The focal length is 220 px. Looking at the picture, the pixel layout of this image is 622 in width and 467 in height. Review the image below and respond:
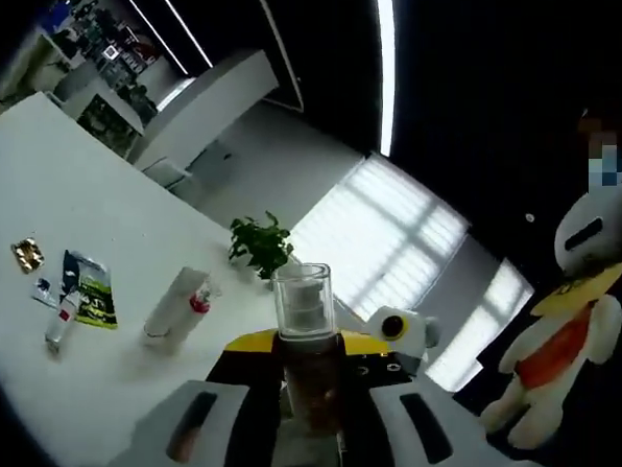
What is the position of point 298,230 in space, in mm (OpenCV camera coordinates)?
(-153, -40, 2821)

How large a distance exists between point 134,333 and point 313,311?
1.275 feet

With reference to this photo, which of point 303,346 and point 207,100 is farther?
point 207,100

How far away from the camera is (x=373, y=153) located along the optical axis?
9.698 feet

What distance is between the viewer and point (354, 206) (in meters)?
2.783

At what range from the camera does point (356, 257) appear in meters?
2.585

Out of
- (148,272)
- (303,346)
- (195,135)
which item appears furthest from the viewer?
(195,135)

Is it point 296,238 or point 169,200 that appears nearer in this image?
point 169,200

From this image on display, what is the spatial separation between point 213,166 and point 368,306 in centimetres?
317.8

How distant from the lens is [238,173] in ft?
10.487

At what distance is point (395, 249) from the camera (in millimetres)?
2518

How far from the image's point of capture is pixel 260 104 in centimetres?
371.5

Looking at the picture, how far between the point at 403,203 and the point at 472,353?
2.180 meters

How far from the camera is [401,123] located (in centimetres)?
232.5

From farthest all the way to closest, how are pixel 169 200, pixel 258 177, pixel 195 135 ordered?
1. pixel 258 177
2. pixel 195 135
3. pixel 169 200

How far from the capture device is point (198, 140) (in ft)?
8.623

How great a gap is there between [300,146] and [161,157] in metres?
2.044

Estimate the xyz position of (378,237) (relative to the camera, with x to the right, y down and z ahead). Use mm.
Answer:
(818, 51, 2602)

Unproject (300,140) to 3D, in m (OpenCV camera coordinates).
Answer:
(-0.168, -1.442, 3.218)

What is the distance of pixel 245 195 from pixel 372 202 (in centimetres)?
175.4

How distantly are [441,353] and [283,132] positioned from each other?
389.8 cm

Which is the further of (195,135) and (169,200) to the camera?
(195,135)

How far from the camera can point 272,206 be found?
292.6 cm
